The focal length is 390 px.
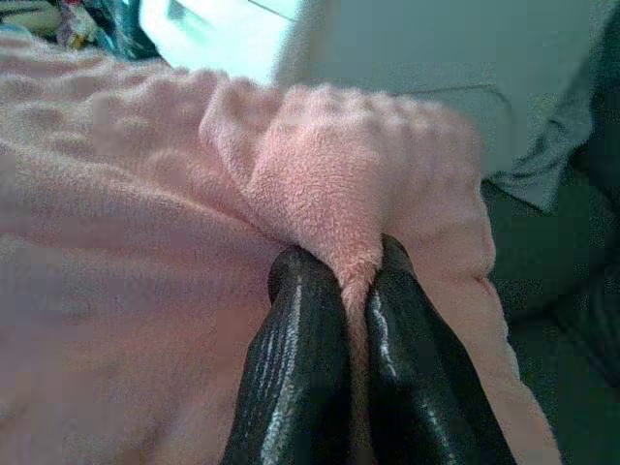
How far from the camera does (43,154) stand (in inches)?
3.80

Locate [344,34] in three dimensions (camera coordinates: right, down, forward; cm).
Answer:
(2.2, -12.0, 24.1)

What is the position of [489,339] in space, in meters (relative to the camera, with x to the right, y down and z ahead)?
(0.055, 0.033, 0.118)

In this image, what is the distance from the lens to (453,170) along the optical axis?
0.147 m

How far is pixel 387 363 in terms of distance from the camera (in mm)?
60

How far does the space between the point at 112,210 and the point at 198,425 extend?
0.052 m

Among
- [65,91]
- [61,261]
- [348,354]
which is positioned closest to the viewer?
[348,354]

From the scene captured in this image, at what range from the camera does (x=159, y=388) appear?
0.278ft

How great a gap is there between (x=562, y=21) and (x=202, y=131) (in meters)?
0.380

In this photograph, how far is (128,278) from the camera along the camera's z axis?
92 mm

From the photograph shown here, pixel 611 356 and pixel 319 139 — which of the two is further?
pixel 611 356

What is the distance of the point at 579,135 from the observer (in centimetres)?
50.4

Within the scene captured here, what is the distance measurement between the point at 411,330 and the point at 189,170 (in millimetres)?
75

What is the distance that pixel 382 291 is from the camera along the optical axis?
0.069 metres

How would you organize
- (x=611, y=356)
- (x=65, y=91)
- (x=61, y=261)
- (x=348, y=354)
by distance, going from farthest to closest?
(x=611, y=356), (x=65, y=91), (x=61, y=261), (x=348, y=354)

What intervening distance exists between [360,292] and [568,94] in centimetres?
55.2

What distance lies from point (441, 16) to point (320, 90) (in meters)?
0.178

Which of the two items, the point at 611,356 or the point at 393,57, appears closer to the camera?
the point at 393,57

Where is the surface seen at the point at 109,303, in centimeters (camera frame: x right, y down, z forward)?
(-4.6, 1.7, 9.0)

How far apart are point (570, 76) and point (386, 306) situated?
1.589ft

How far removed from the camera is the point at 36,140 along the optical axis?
0.341 ft

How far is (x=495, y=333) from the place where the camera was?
122mm

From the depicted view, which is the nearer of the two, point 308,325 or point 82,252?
point 308,325
